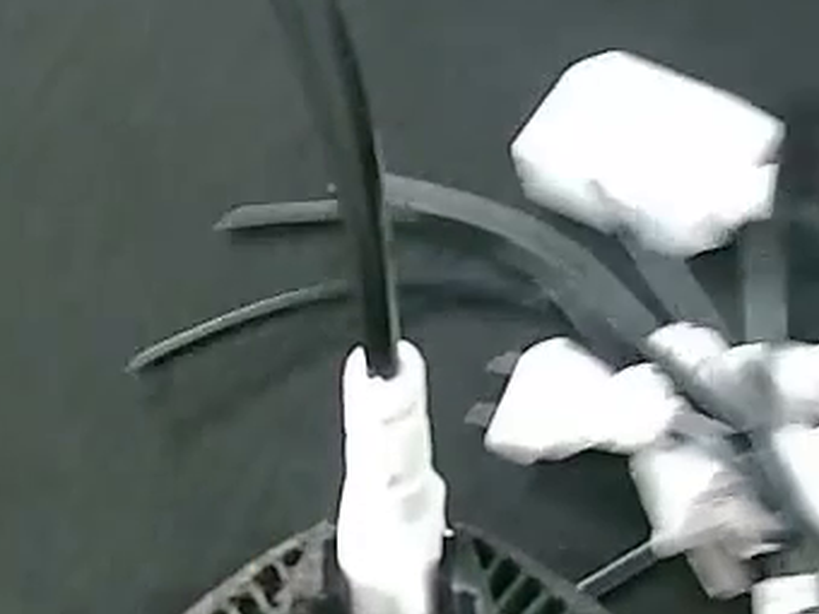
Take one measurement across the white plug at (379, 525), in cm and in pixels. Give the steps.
Real span ≈ 1.3 cm
Endpoints: (338, 526), (444, 525)
Apparent span = √((444 − 338)² + (526 − 525)²) = 106 px
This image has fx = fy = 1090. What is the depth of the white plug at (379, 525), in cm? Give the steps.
Depth = focal length × real span ÷ apparent span = 1090 × 1.3 ÷ 106 = 13.4 cm
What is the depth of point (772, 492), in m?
0.207
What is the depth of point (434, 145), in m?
0.290
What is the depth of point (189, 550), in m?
0.259
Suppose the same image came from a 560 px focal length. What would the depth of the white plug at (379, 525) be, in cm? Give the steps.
Depth = focal length × real span ÷ apparent span = 560 × 1.3 ÷ 106 = 6.9 cm
